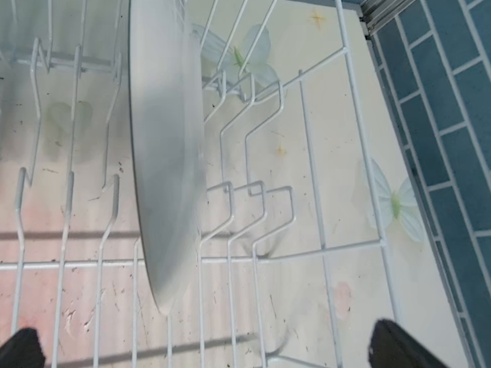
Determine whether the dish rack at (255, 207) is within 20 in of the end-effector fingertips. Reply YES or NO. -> YES
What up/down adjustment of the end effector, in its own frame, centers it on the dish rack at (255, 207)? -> down 4.3 in
